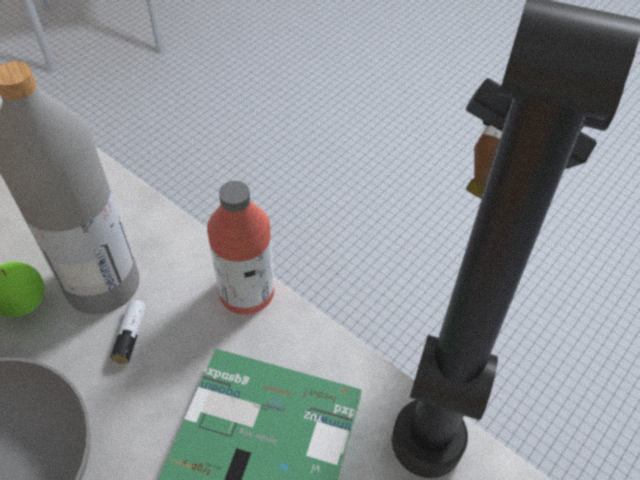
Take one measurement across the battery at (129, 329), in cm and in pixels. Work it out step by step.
Physical size ≈ 7.2 cm
Endpoints: (118, 362), (139, 301)
Size in pixels = √((139 − 118)² + (362 − 301)²) = 65 px
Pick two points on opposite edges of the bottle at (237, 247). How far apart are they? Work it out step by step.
Physical size ≈ 6.2 cm
Endpoints: (211, 250), (271, 244)
Size in pixels = √((271 − 211)² + (250 − 244)²) = 60 px
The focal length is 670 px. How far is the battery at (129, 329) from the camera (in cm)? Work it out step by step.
Distance from the camera = focal length × physical size ÷ size in pixels = 670 × 7.2 ÷ 65 = 74.2 cm
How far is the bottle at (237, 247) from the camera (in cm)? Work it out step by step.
Distance from the camera = focal length × physical size ÷ size in pixels = 670 × 6.2 ÷ 60 = 69.2 cm
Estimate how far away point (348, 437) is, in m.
0.669
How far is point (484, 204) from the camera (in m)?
0.440
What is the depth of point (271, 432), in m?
0.669
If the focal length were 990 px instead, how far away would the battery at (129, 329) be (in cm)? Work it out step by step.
Distance from the camera = focal length × physical size ÷ size in pixels = 990 × 7.2 ÷ 65 = 109.7 cm
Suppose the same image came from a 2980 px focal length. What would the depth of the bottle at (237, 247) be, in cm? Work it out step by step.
Distance from the camera = focal length × physical size ÷ size in pixels = 2980 × 6.2 ÷ 60 = 307.9 cm
